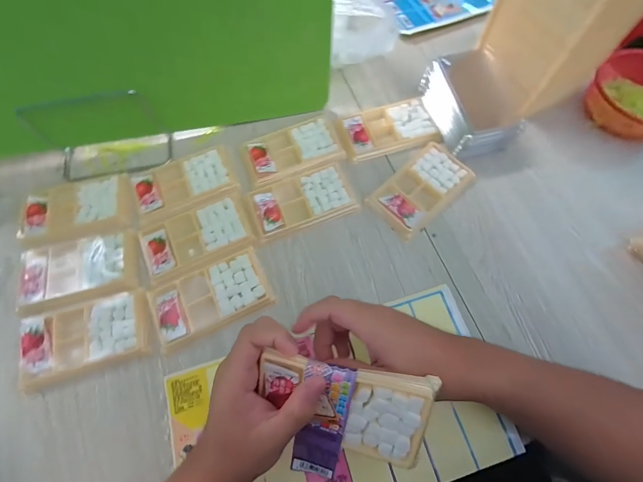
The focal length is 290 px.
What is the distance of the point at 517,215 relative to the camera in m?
0.388

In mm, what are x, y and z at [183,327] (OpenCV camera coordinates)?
(-157, 99, 333)

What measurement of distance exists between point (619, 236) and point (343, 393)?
0.414 meters

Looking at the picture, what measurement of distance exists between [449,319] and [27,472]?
47.3 centimetres

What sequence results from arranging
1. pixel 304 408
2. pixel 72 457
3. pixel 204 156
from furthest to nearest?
pixel 204 156, pixel 72 457, pixel 304 408

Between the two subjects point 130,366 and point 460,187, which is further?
point 460,187

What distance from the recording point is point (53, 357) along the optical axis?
0.329m

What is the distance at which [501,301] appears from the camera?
0.344 meters

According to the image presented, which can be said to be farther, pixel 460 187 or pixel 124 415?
pixel 460 187

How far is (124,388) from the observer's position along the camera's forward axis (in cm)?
32.1

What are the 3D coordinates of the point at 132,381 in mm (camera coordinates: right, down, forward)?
(-207, 154, 323)

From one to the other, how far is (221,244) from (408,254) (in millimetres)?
236

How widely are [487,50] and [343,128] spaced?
0.264 m

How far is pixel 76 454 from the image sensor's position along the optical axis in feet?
0.997

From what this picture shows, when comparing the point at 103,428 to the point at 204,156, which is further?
the point at 204,156

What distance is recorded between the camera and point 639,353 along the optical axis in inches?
12.88

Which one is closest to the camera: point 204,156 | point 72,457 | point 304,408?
point 304,408

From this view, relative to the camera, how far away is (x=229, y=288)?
1.144ft

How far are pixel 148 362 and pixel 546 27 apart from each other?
2.069 feet

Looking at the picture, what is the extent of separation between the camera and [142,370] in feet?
1.069

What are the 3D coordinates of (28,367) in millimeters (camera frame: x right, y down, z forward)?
(-322, 139, 322)

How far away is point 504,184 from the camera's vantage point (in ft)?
1.331

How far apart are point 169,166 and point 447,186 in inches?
15.06
